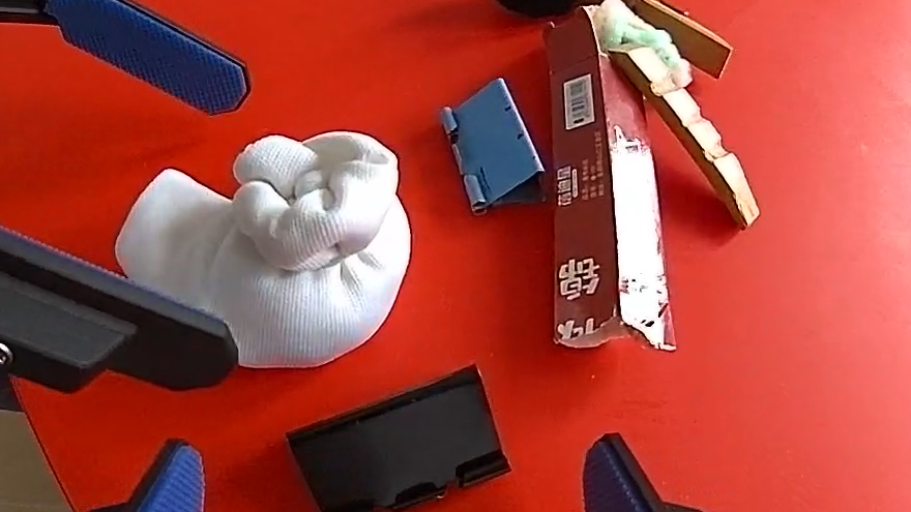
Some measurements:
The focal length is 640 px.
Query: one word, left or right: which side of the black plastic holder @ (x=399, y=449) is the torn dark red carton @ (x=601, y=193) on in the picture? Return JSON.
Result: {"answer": "right"}
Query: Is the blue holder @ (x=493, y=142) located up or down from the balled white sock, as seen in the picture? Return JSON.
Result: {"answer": "up"}
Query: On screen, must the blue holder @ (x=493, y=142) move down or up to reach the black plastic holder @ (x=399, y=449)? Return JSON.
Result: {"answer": "down"}
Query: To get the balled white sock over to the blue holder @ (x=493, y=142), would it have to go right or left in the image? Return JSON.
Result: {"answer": "right"}
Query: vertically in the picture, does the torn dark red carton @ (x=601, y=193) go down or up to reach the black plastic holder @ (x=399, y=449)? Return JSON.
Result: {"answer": "down"}
